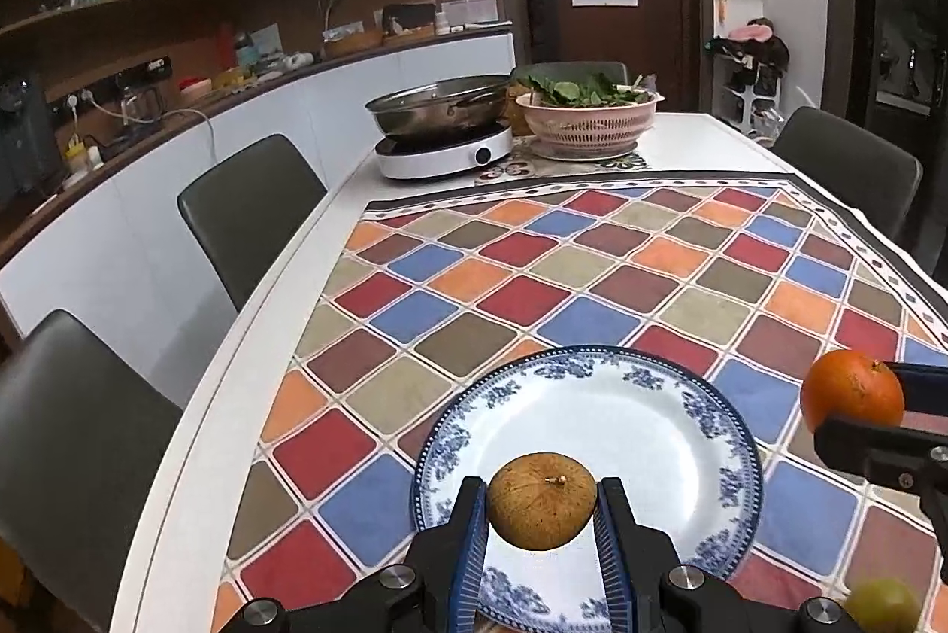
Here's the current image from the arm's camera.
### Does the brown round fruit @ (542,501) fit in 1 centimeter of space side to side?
No.

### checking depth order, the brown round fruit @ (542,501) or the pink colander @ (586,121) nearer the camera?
The brown round fruit.

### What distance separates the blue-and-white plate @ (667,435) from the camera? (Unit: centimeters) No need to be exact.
30 centimeters.

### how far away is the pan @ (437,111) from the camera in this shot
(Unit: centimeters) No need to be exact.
64 centimeters.

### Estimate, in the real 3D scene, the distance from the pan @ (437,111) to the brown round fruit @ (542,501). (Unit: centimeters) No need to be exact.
72 centimeters.

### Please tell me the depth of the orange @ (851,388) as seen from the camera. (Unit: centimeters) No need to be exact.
13 centimeters.

